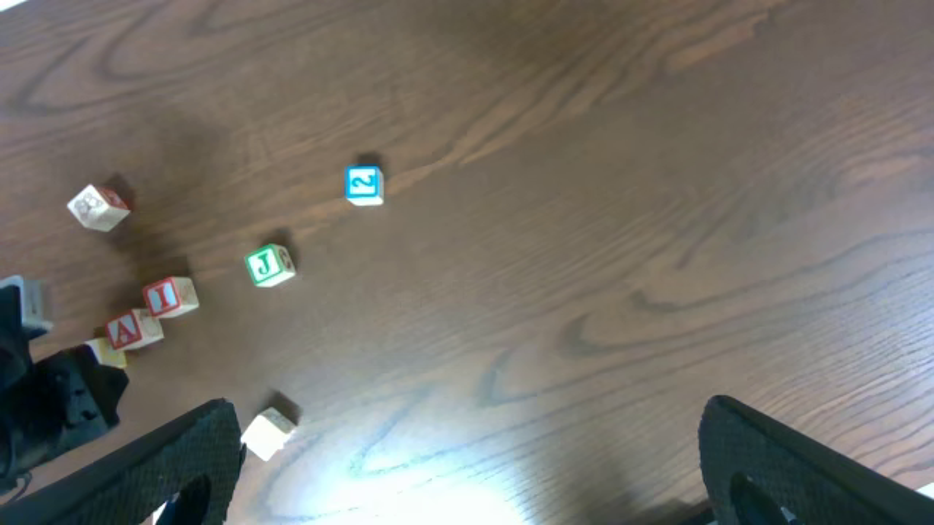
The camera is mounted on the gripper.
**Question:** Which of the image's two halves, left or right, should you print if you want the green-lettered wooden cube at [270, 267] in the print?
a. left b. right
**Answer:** a

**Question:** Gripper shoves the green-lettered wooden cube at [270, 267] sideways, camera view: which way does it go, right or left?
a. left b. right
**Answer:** a

